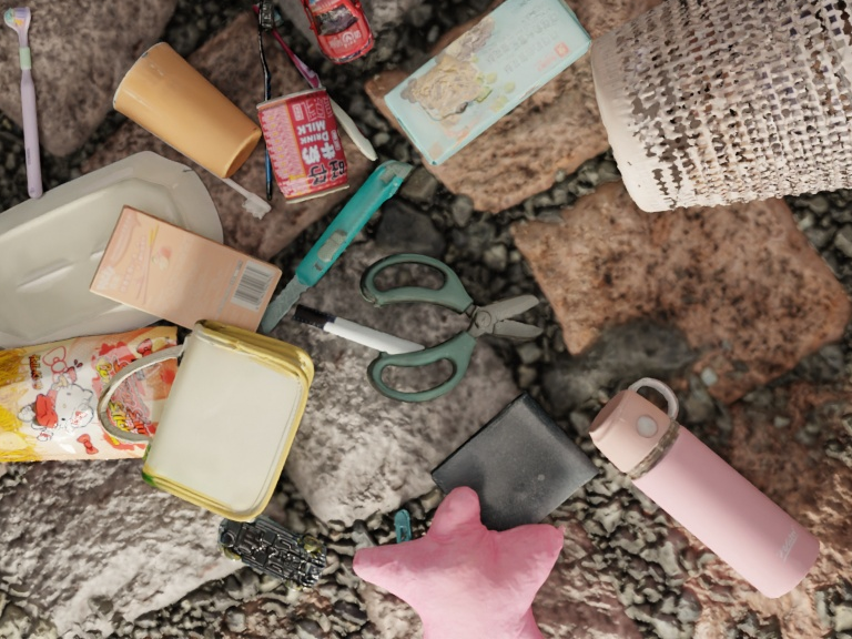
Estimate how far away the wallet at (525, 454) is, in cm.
91.7
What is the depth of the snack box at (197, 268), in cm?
93.4
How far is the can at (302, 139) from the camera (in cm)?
92.0
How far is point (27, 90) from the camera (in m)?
0.983
